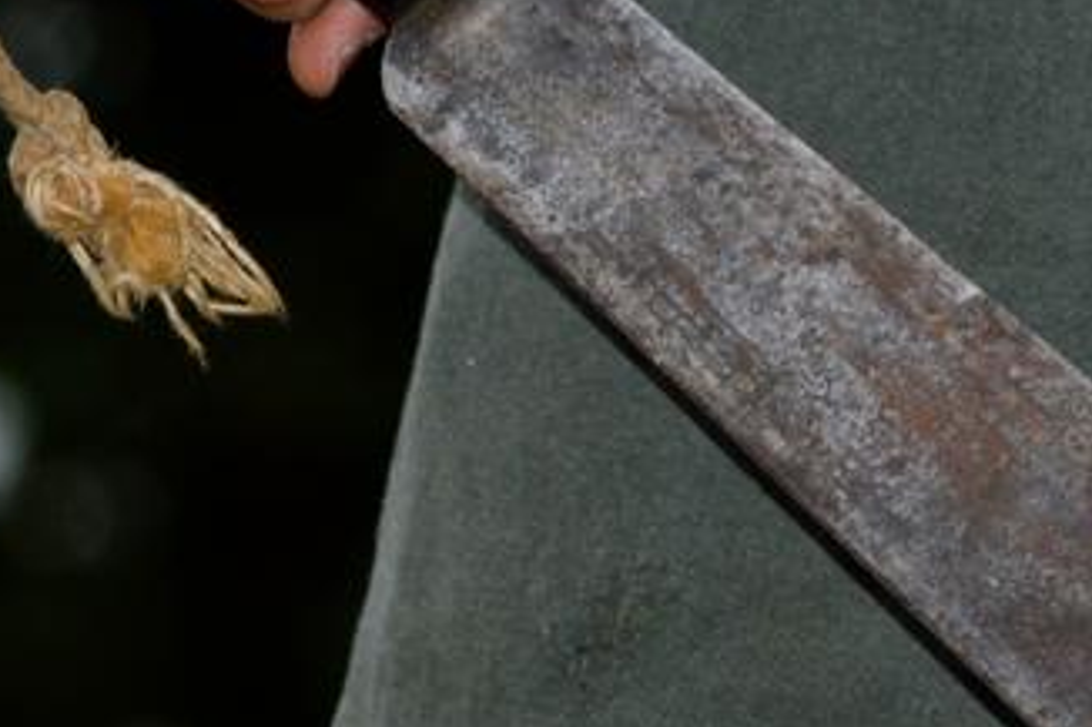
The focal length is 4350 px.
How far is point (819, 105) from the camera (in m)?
0.959
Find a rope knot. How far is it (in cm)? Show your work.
Location: (128, 226)
Edge pixels: (18, 132), (283, 313)
Size in the image = √((283 - 18)² + (313 - 132)²) = 321 px
Real size ≈ 6.8 cm
Depth = focal length × real size / size in the image = 4350 × 6.8 / 321 = 92.1 cm
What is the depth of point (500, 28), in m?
0.900
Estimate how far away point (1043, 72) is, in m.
0.949
